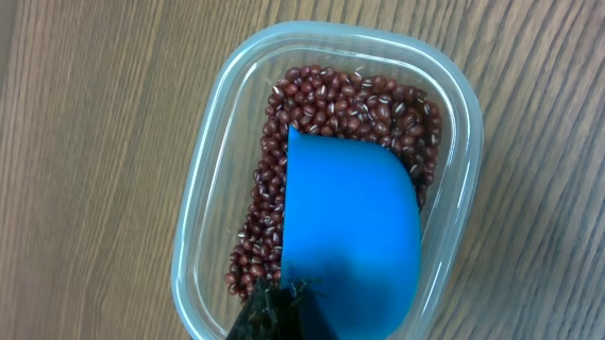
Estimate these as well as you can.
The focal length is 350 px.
depth check: the tub located at (194, 252) vs the scoop located at (353, 240), which is farther

I'd go with the tub.

Where along the depth axis is the spot at (519, 117), counting from the camera?

Its depth is about 0.186 meters.

does the spot at (516, 177) sit closer to the lens than the spot at (117, 38) does
Answer yes or no.

Yes.

Can you tell how far the spot at (198, 300) is from the camera?

I'd say 0.164 meters.

dist the spot at (117, 38) to the tub located at (194, 252)?

The distance is about 0.203 meters.

What is the distance between the camera and the spot at (429, 126)?

That's 0.147 meters.

Quick one: depth of the spot at (256, 83)?

Its depth is about 0.164 meters.

How far is the spot at (198, 300) from the scoop located at (353, 240)?

Approximately 0.095 meters.

